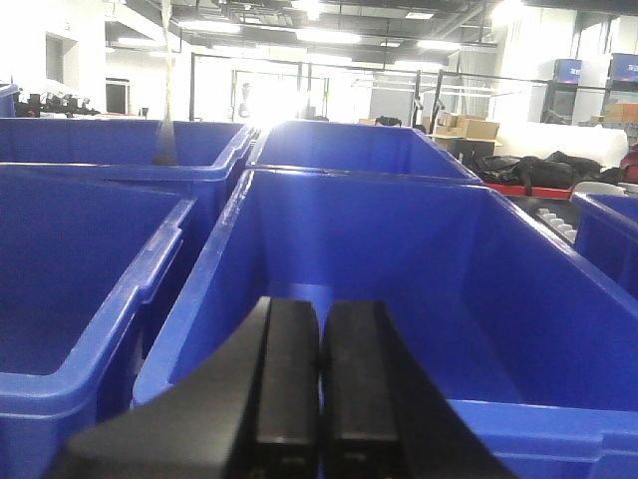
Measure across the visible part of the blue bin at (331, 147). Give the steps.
Physical size: about 34.7 cm
Edges: (257, 142), (453, 157)
Apparent size = sqrt((453 - 257)^2 + (157 - 142)^2) = 197 px
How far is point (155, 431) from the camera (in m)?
0.064
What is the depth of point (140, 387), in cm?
25.1
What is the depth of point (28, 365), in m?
0.514
